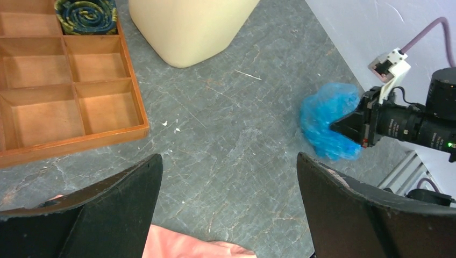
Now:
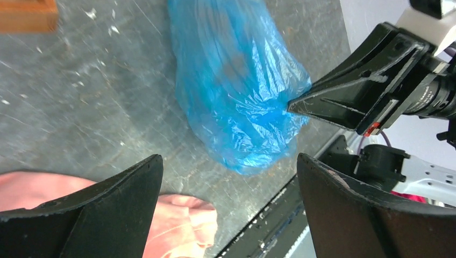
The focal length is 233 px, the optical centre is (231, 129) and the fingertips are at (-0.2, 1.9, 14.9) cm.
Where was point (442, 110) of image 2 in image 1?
[418, 138]
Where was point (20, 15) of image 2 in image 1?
[133, 132]
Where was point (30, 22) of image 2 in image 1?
[136, 135]
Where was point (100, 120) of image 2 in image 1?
[169, 187]
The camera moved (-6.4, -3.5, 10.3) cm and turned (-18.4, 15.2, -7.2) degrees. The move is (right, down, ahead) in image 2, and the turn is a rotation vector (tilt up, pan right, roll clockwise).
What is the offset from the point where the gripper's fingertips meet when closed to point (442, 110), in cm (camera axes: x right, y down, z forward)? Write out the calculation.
In image 1: (418, 138)
Lens distortion: small
Corrected for the turn = (418, 138) rotated by (18.4, -15.2, 7.2) degrees = (338, 83)
Shift in x = 338 - 442 = -104 px
Pixels from centre = 338 - 231 = 107 px
Depth = (focal length * move right - pixels from centre * move ahead) / shift = (233 * (-6.4) - 107 * 10.3) / (-104) = (-1491.2 - 1102.1) / (-104) = -2593.3 / (-104) = 24.9 cm
Right of the camera ~ 22.8 cm
Down from the camera ~ -2.0 cm
Offset = (right, down, depth) - fingertips = (22.8, -2.0, 24.9) - (-0.2, 1.9, 14.9) = (23.0, -3.9, 10.0) cm
Would the fingertips close on that exact spot? no
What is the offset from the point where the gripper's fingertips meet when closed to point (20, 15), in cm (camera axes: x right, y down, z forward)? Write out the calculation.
In image 1: (133, 132)
Lens distortion: small
Corrected for the turn = (133, 132) rotated by (18.4, -15.2, 7.2) degrees = (44, 28)
Shift in x = 44 - 20 = 24 px
Pixels from centre = 44 - 231 = -187 px
Depth = (focal length * move right - pixels from centre * move ahead) / shift = (233 * (-6.4) - (-187) * 10.3) / 24 = (-1491.2 - (-1926.1)) / 24 = 434.9 / 24 = 18.1 cm
Right of the camera ~ -16.6 cm
Down from the camera ~ -9.0 cm
Offset = (right, down, depth) - fingertips = (-16.6, -9.0, 18.1) - (-0.2, 1.9, 14.9) = (-16.4, -10.9, 3.2) cm
Would the fingertips close on that exact spot? no
